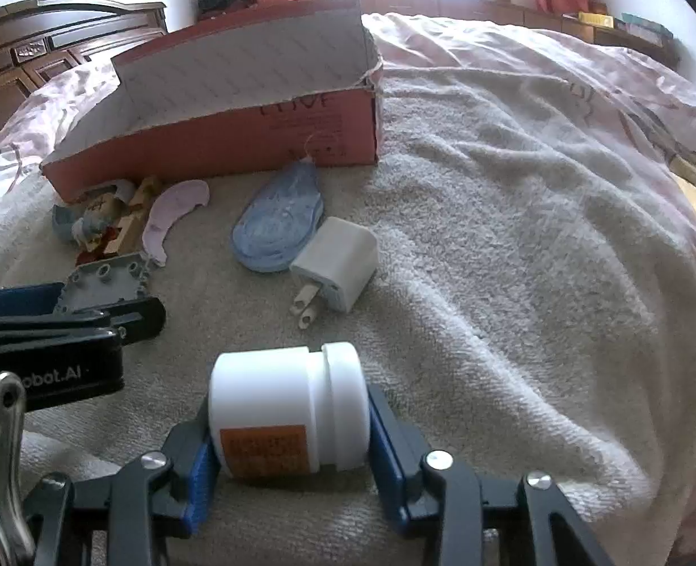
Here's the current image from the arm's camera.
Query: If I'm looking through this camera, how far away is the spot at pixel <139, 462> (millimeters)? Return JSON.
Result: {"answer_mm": 63}
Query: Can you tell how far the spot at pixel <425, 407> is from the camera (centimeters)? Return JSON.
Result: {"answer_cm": 11.6}
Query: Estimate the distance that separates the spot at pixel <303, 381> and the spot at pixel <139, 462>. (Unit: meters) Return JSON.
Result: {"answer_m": 0.048}
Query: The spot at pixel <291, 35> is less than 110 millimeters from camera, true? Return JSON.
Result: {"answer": false}
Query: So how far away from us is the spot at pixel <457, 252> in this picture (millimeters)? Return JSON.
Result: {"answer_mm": 161}
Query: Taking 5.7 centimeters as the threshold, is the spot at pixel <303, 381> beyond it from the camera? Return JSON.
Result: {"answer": true}
